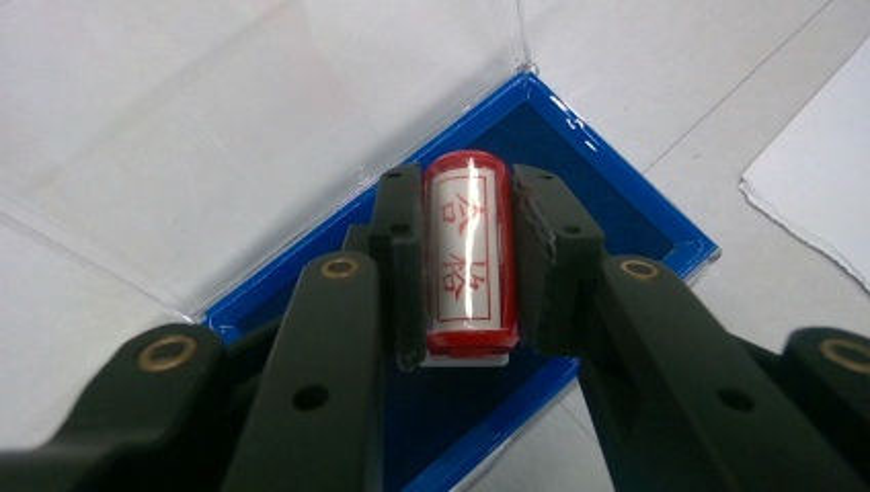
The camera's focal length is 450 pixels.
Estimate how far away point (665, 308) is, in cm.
6.9
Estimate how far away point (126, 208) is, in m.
0.161
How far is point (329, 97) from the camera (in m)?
0.170
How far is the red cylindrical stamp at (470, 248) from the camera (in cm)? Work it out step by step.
True size ≈ 4.9 cm
Edges: (468, 152), (473, 357)
Apparent size = √((473 - 468)² + (357 - 152)²) = 205 px
Depth = focal length × true size / apparent size = 450 × 4.9 / 205 = 10.8 cm
